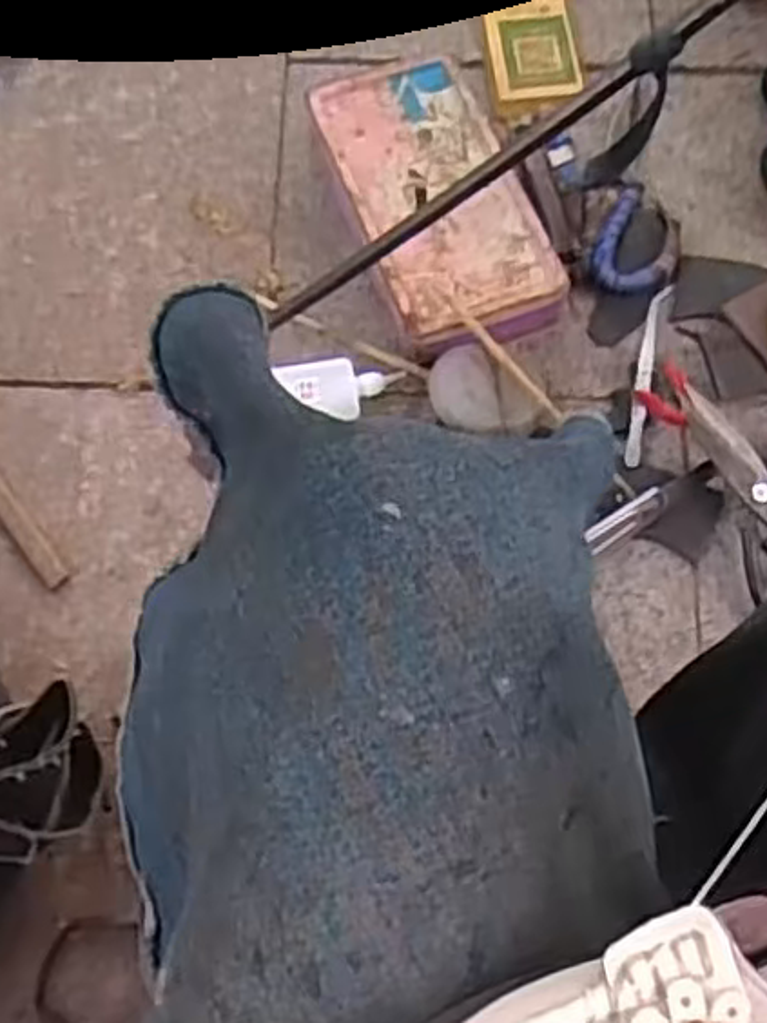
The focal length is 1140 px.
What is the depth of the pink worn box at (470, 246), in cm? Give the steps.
Endpoints: (379, 68), (505, 341)
Physical size ≈ 21.8 cm
Size in pixels = √((505 - 379)² + (341 - 68)²) = 301 px
Depth = focal length × physical size / size in pixels = 1140 × 21.8 / 301 = 82.6 cm
